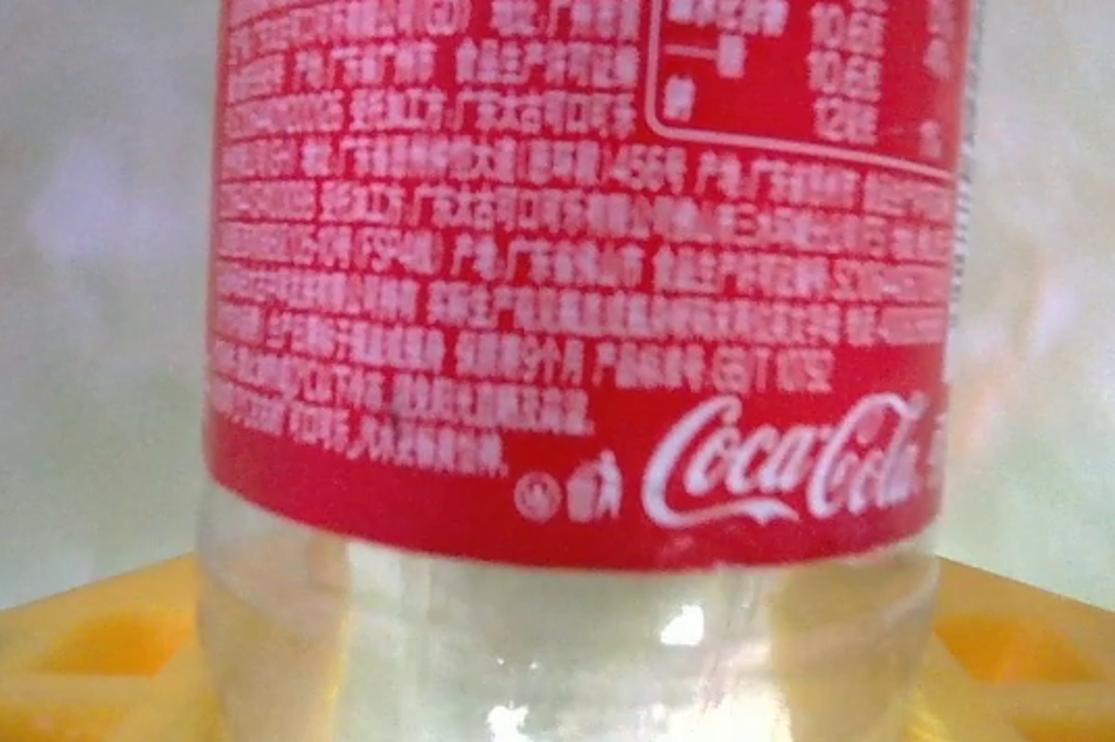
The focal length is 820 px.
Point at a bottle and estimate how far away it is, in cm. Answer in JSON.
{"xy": [587, 213], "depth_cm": 5.4}
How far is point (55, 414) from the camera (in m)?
0.11
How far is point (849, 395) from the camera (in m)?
0.06
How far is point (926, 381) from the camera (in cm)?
6.5
